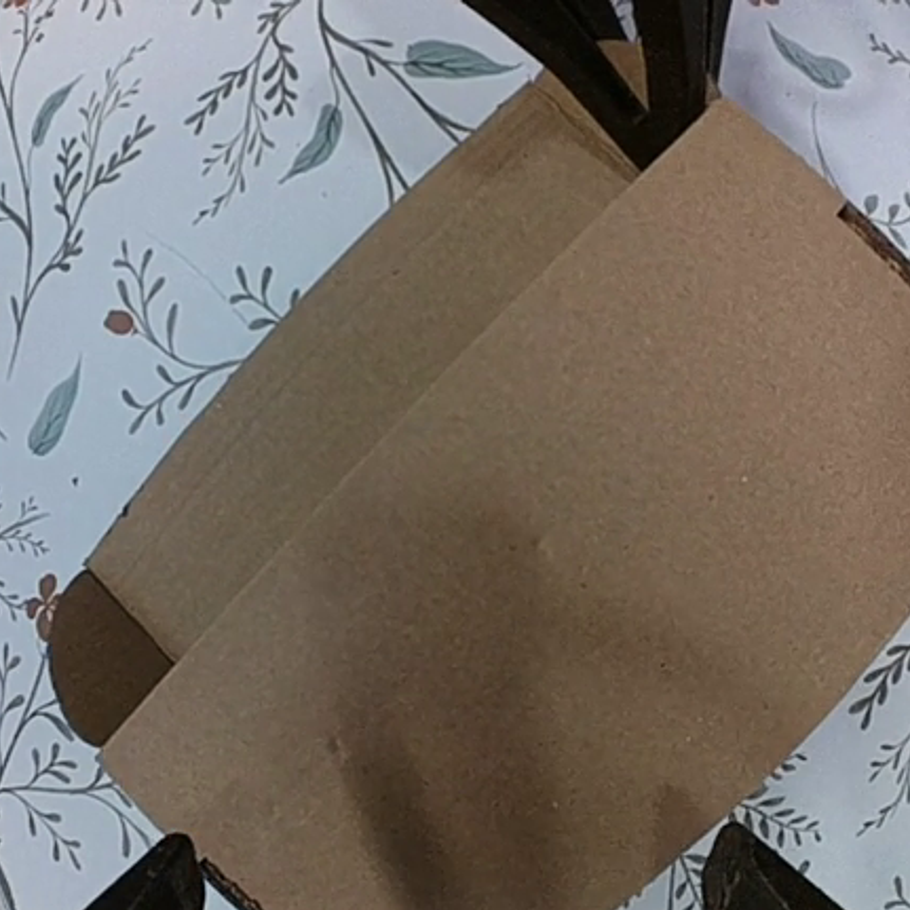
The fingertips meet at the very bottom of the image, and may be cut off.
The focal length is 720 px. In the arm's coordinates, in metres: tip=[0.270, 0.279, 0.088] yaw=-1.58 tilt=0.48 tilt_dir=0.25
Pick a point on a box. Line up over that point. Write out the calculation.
Box: at (594, 474)
Where the gripper would land: (472, 804)
Error right in the image ~ 0.021 m
Error up in the image ~ 0.058 m
Image right, in the arm's axes = (cos(yaw), sin(yaw)) = (cos(-1.58), sin(-1.58)) = (-0.009, -1.000)
Image up, in the arm's axes = (-sin(yaw), cos(yaw)) = (1.000, -0.009)
Move = error right * image right + error up * image up = 0.021 * (-0.009, -1.000) + 0.058 * (1.000, -0.009) = (0.058, -0.022) m
Target = tip + move = (0.270, 0.279) + (0.058, -0.022) = (0.328, 0.257) m
Length of the move = sqrt(0.058**2 + (-0.022)**2) = 0.062 m
Lined up before the move (within 0.02 m)? 0.062 >= 0.02, so no
